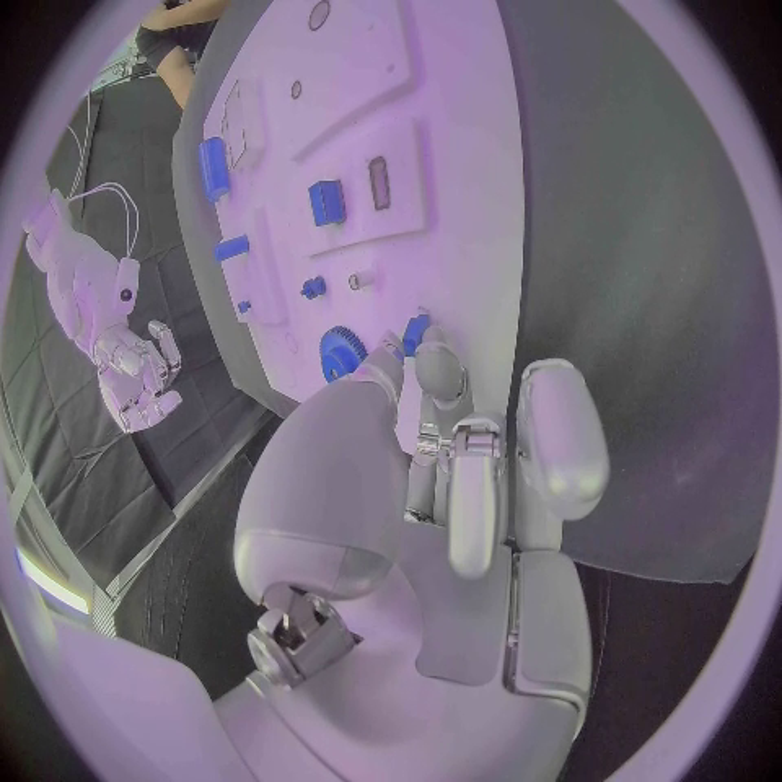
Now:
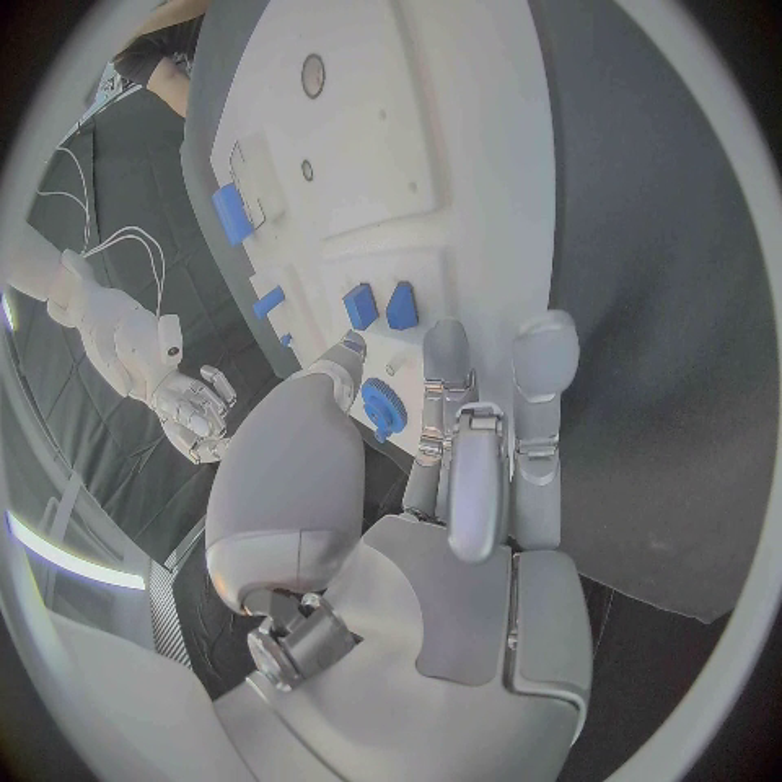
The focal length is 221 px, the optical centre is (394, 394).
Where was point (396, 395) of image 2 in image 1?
[359, 338]
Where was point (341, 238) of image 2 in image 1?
[316, 151]
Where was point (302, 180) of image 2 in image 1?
[289, 101]
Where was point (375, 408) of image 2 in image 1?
[334, 355]
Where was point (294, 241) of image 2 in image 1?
[268, 178]
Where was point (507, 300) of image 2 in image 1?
[481, 152]
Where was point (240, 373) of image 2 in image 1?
[199, 391]
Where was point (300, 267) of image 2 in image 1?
[270, 207]
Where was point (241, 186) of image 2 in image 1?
[229, 131]
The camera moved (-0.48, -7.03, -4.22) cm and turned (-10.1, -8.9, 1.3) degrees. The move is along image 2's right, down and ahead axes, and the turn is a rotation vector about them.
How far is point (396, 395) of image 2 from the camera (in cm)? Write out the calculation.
Same point in image 1: (359, 338)
Lens distortion: too large to triangulate
Depth: about 21.9 cm
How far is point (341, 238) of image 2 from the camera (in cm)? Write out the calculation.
Same point in image 1: (316, 151)
Lens distortion: too large to triangulate
Depth: about 14.2 cm
